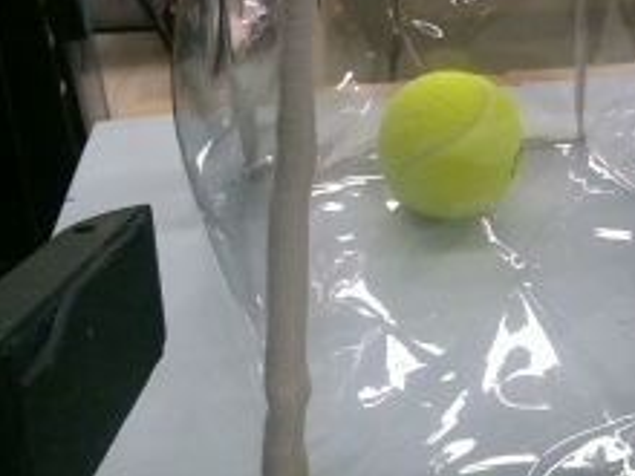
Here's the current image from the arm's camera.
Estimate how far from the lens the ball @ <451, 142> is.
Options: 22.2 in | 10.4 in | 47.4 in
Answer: 10.4 in
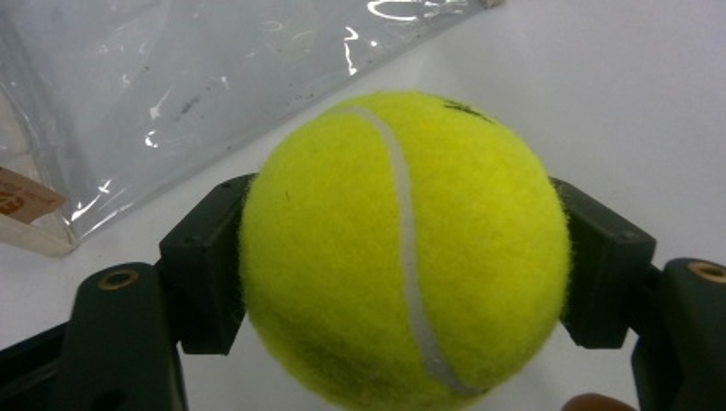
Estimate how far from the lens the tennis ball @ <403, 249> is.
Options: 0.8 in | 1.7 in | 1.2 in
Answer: 1.7 in
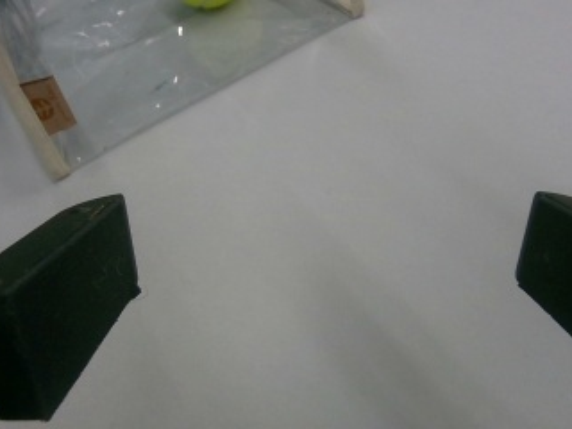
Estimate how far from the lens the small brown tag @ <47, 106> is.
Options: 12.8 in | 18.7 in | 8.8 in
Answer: 8.8 in
